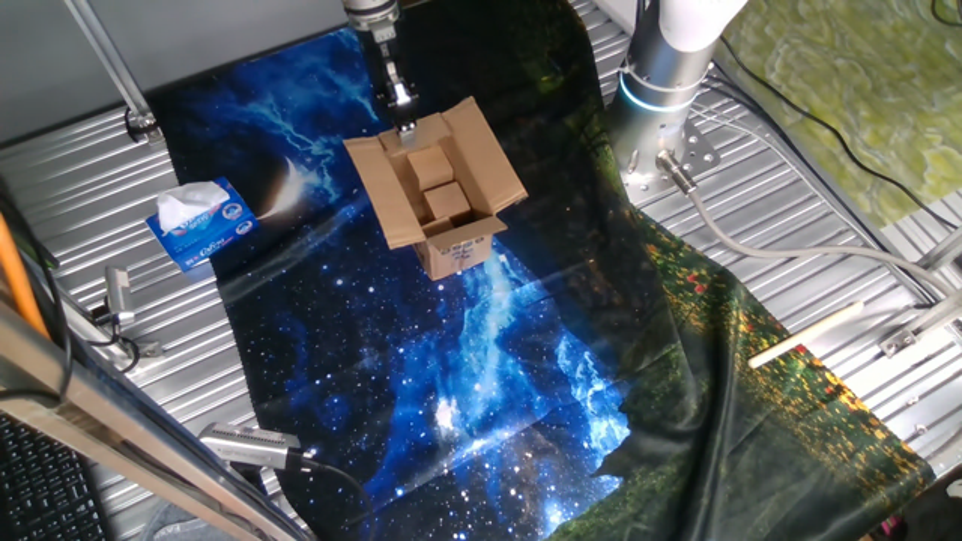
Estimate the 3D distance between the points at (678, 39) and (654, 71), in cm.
7.1
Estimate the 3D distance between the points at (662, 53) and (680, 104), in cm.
11.6
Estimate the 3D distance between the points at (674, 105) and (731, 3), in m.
0.20
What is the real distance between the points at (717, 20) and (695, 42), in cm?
4.5
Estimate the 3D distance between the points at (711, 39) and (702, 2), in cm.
8.1
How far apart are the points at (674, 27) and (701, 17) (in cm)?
3.7
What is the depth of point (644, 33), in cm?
99.0
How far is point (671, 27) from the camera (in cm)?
93.1
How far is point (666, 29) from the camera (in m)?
0.94
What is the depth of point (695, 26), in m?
0.92
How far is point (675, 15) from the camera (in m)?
0.91
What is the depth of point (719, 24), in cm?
92.4
